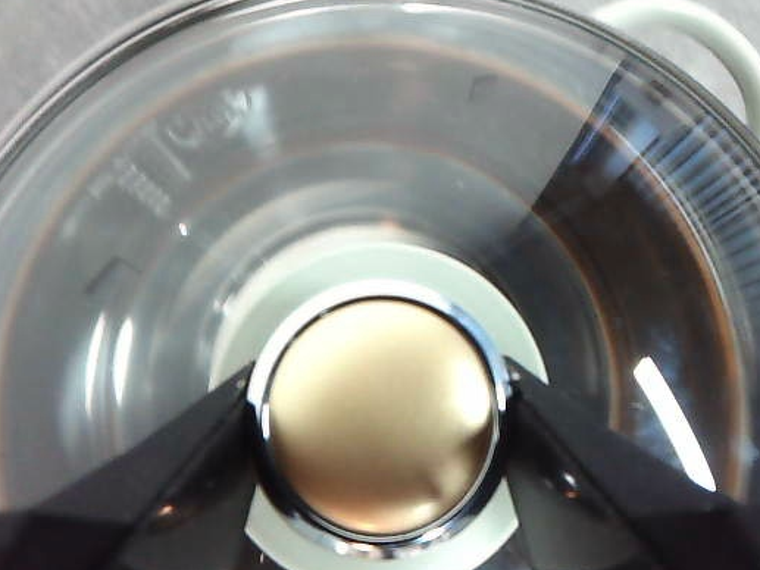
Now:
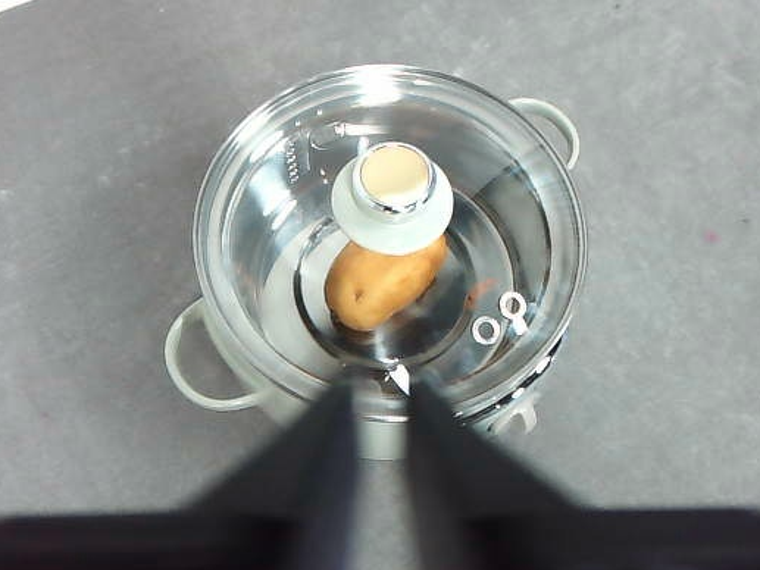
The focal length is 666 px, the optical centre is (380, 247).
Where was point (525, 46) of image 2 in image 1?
out of view
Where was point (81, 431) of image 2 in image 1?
out of view
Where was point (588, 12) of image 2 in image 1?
out of view
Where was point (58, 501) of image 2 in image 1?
out of view
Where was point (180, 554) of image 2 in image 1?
on the gripper
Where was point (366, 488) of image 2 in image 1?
out of view
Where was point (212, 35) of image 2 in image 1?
out of view
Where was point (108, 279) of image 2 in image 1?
out of view
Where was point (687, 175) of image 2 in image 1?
out of view
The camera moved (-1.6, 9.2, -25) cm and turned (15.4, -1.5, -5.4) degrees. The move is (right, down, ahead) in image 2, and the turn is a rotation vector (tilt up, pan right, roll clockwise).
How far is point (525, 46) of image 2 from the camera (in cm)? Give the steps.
In image 1: out of view, so can't triangulate
Depth ≈ 64.6 cm
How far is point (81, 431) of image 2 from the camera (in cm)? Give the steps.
In image 1: out of view, so can't triangulate
Depth ≈ 48.9 cm
